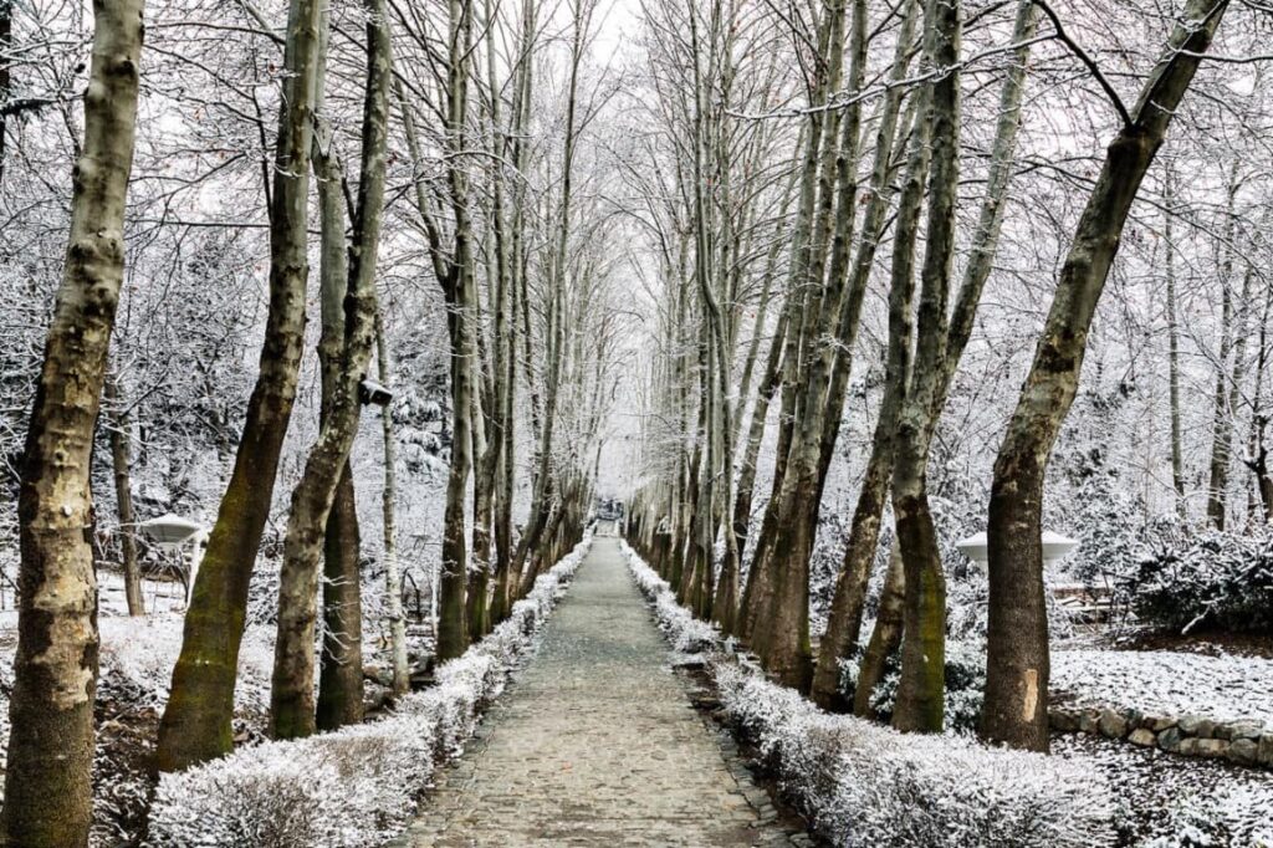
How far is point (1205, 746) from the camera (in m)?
6.363
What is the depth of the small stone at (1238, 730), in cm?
616.8
